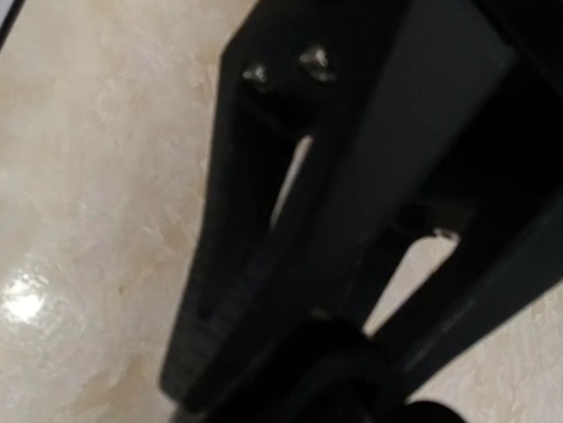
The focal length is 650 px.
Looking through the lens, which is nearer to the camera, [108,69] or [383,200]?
[383,200]

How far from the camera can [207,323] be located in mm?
106

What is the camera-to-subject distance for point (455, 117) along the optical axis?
0.095 m

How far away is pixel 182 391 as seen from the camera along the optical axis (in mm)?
103

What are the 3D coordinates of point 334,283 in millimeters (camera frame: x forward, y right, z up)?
(100, 8, -11)

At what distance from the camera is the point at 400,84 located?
0.091 m

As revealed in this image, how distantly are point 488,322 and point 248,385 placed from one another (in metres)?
0.044

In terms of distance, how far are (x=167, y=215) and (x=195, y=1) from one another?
13.7 cm

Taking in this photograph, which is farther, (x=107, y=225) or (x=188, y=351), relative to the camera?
(x=107, y=225)

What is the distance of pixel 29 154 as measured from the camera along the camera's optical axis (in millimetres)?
313

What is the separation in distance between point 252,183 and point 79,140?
0.231m

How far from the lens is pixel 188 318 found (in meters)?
0.113

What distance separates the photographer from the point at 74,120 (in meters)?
0.331

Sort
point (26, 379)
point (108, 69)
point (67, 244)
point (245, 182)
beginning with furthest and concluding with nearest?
point (108, 69) > point (67, 244) > point (26, 379) > point (245, 182)

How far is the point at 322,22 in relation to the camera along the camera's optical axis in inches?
4.16

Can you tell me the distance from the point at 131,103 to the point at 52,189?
0.227ft

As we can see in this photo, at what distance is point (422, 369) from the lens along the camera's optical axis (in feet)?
0.361

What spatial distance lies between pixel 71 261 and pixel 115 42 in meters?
0.126

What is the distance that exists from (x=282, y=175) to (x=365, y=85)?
0.042m

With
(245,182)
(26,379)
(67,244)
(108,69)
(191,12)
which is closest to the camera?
(245,182)

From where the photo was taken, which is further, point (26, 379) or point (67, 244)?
point (67, 244)

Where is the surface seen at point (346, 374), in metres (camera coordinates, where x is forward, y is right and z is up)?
(0.097, 0.010, -0.025)

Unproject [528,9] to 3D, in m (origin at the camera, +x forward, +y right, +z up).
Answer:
(0.095, 0.039, 0.031)
